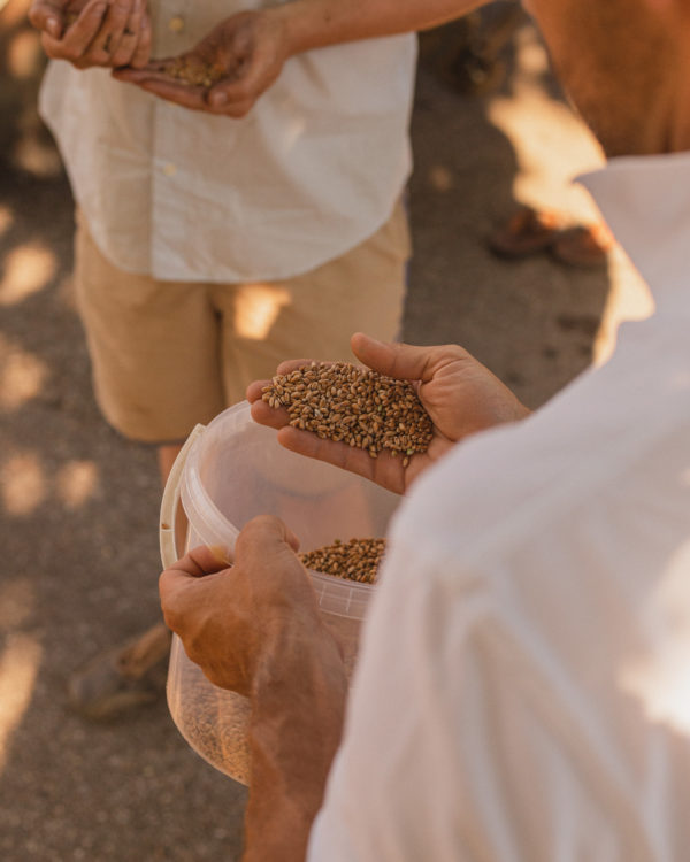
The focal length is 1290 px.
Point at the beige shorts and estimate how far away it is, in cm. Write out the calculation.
Location: (224, 330)
Edges: (93, 362), (404, 284)
Size in pixels = √((404 − 93)² + (362 − 284)²) = 321 px
Physical size ≈ 39.8 cm
Depth = focal length × physical size ÷ size in pixels = 1290 × 39.8 ÷ 321 = 159.9 cm
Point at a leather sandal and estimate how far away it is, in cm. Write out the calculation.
Location: (527, 233)
Edges: (490, 248), (562, 217)
Size in pixels = √((562 − 490)² + (248 − 217)²) = 78 px
Physical size ≈ 15.5 cm
Depth = focal length × physical size ÷ size in pixels = 1290 × 15.5 ÷ 78 = 256.3 cm
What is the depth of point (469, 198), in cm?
262.0
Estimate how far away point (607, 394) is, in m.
0.852
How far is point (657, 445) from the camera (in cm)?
83.7
